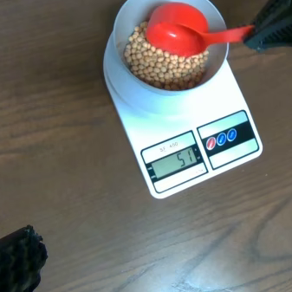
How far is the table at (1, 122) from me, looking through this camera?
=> 35.1 centimetres
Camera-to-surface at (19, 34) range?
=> 36.9 centimetres
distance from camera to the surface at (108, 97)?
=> 36.1 centimetres
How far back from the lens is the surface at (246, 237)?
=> 34.0 centimetres
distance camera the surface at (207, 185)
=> 34.8 centimetres
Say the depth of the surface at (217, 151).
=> 33.8 centimetres
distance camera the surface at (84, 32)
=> 37.3 centimetres
